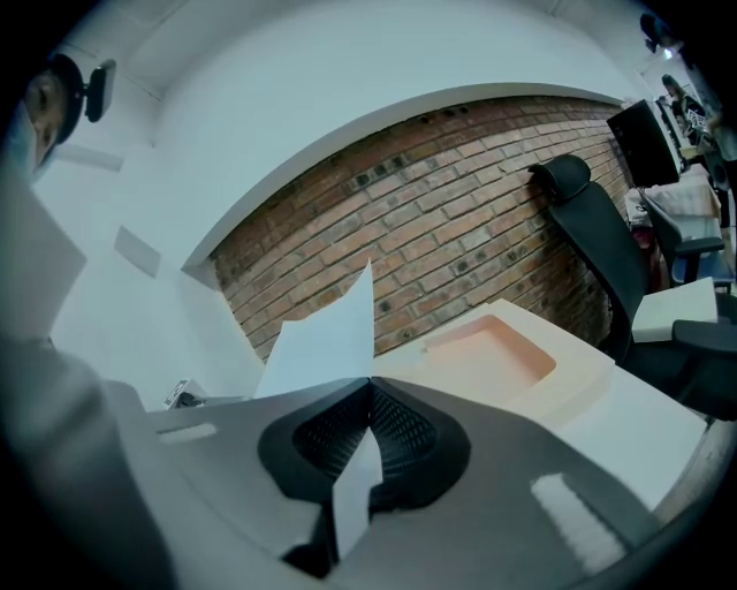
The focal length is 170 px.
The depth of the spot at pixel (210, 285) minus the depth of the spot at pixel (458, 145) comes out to 121 millimeters.
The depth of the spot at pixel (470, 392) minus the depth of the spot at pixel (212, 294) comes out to -321 millimeters.
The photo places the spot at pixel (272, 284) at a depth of 598 millimeters.
